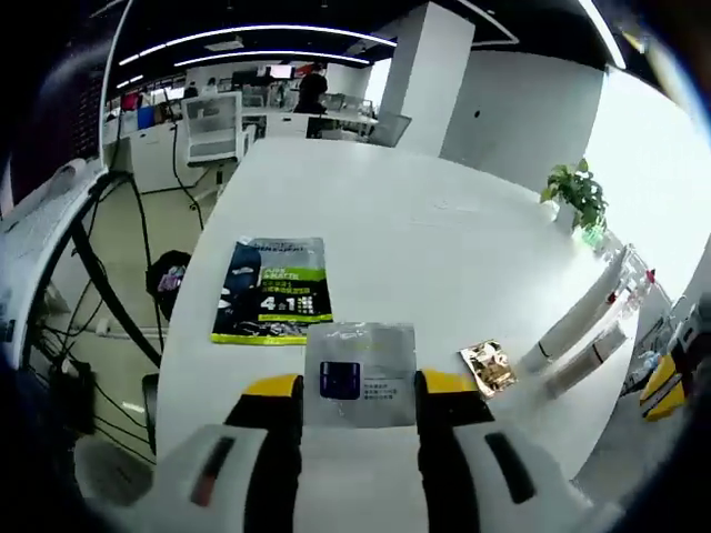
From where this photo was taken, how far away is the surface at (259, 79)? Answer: roughly 316.4cm
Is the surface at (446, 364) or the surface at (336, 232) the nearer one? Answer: the surface at (446, 364)
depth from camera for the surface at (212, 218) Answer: roughly 32.1cm
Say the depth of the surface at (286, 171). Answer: roughly 51.7cm
